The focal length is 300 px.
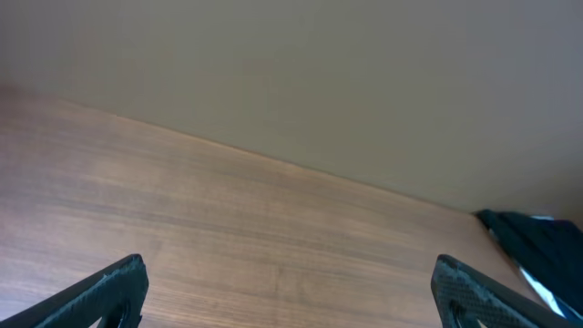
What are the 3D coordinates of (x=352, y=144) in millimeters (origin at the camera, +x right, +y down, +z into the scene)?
(131, -44, 639)

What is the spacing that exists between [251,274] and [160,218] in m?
0.156

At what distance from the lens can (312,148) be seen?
646 millimetres

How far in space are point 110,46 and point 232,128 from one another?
25.9 centimetres

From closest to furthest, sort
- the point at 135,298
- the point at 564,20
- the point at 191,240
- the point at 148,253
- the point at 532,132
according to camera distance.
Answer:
1. the point at 135,298
2. the point at 148,253
3. the point at 191,240
4. the point at 564,20
5. the point at 532,132

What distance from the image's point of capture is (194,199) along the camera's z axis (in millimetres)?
478

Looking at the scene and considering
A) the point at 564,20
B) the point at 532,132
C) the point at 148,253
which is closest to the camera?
the point at 148,253

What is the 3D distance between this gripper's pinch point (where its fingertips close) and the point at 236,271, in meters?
0.329

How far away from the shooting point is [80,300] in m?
0.067

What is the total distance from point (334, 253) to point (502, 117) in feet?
1.481

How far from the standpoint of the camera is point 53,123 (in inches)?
20.25

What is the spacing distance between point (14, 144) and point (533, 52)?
2.879 ft

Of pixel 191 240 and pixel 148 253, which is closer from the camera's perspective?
pixel 148 253

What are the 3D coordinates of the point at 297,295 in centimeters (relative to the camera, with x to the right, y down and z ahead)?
(0.7, 17.6, 39.6)

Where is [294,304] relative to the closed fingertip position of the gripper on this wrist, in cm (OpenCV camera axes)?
(0.4, 14.9, 29.0)

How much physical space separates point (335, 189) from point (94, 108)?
52.1 centimetres

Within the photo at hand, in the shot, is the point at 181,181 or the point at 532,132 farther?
the point at 532,132

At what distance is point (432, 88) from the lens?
56.5cm

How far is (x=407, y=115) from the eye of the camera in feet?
1.962

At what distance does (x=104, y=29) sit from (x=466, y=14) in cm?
61.6

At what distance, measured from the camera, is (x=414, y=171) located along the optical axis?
2.238ft

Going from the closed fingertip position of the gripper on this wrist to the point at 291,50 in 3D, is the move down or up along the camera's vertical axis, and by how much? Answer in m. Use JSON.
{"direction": "up", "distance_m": 0.237}

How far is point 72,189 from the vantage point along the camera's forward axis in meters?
0.416

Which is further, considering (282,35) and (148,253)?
(282,35)

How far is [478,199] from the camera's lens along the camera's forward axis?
73.4cm

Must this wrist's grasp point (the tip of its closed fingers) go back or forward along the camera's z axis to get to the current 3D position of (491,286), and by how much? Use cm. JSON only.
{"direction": "back", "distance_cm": 2.5}

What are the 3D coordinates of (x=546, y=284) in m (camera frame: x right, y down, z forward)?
(0.500, 0.236, 0.576)
